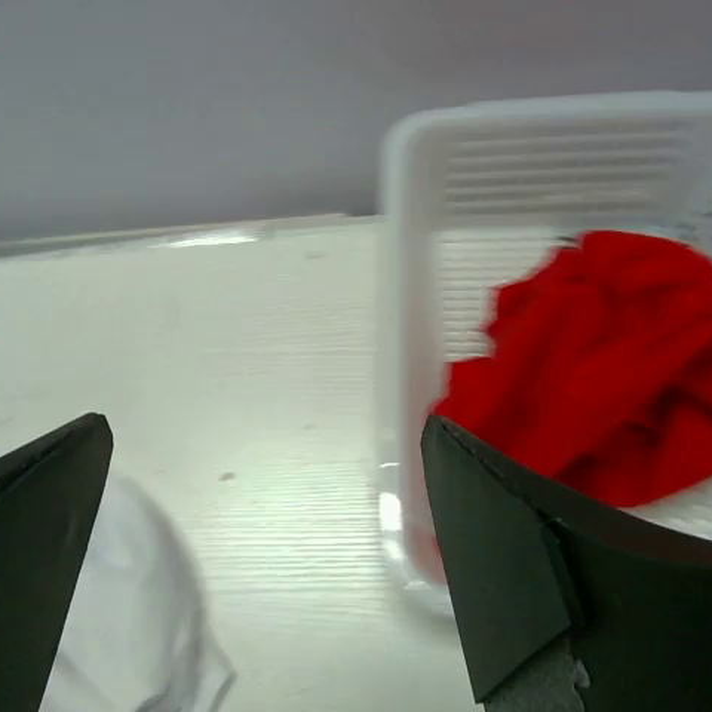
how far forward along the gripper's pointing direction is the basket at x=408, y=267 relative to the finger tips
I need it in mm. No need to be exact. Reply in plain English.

212 mm forward.

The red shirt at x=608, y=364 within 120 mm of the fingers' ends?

no

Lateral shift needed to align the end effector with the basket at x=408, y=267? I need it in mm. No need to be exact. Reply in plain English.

About 83 mm to the right.

